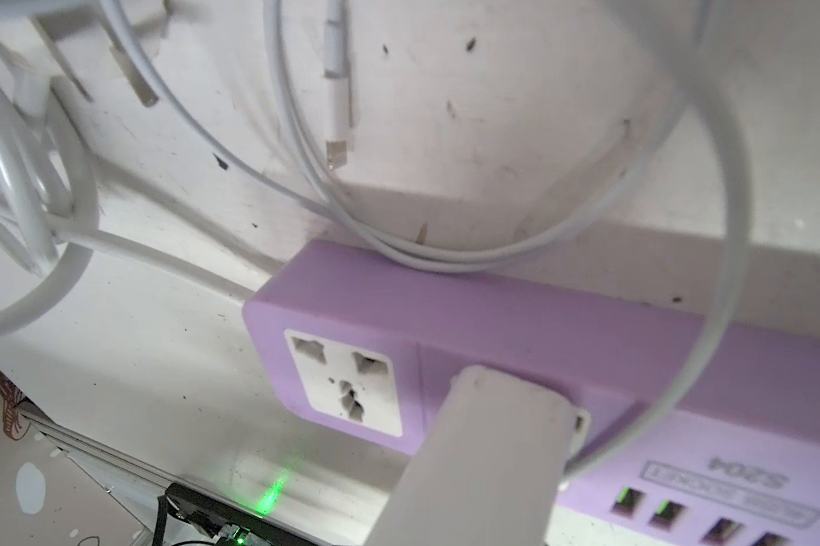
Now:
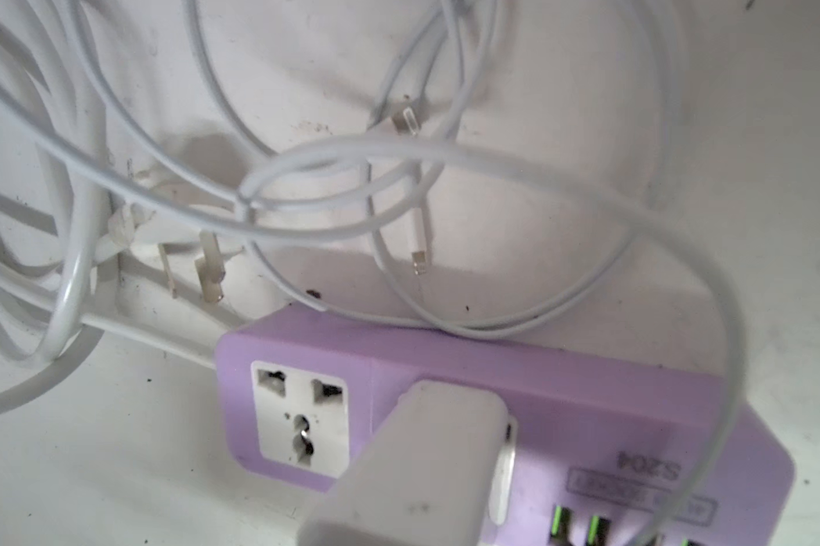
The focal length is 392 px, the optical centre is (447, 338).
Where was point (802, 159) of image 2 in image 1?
out of view
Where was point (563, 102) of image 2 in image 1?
out of view
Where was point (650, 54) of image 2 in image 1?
out of view
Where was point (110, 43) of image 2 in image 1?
out of view
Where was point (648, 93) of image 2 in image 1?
out of view
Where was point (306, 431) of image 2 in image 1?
moved
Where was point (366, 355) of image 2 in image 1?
moved
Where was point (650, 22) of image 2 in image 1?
out of view
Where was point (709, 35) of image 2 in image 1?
out of view
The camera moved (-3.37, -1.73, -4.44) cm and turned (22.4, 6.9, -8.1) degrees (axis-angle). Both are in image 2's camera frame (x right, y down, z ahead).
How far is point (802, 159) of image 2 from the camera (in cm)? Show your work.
Match in image 1: out of view, so can't triangulate
Estimated depth ≈ 9.3 cm
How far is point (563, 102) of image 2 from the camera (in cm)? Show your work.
Match in image 1: out of view, so can't triangulate
Estimated depth ≈ 10.4 cm
